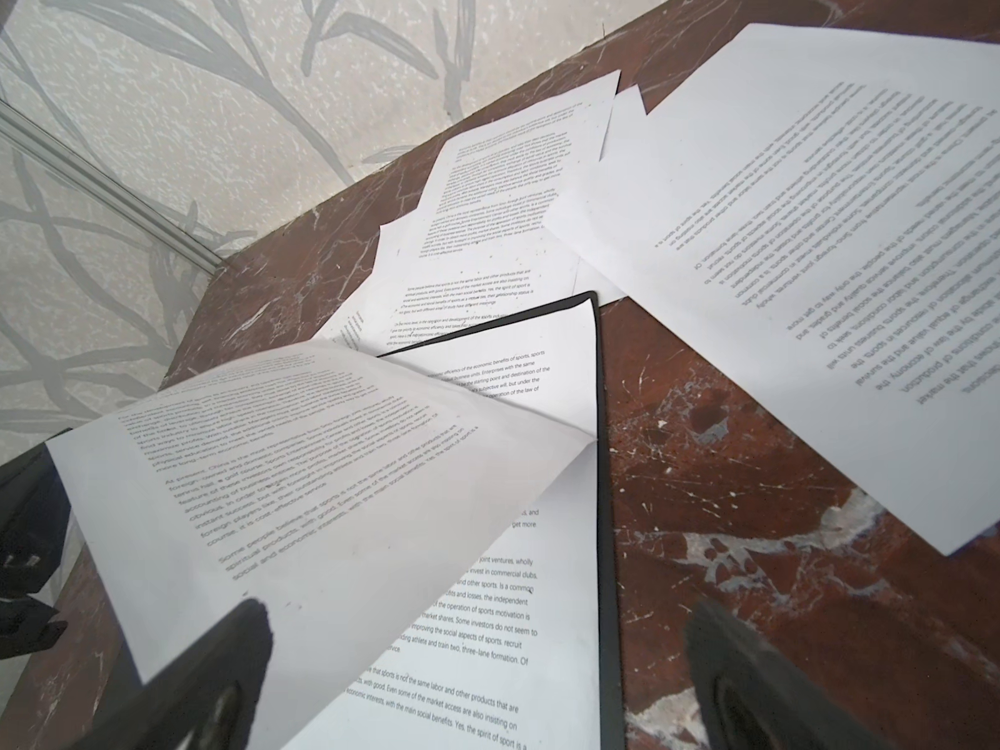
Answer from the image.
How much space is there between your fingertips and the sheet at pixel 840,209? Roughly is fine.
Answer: The sheet at pixel 840,209 is 28 cm away.
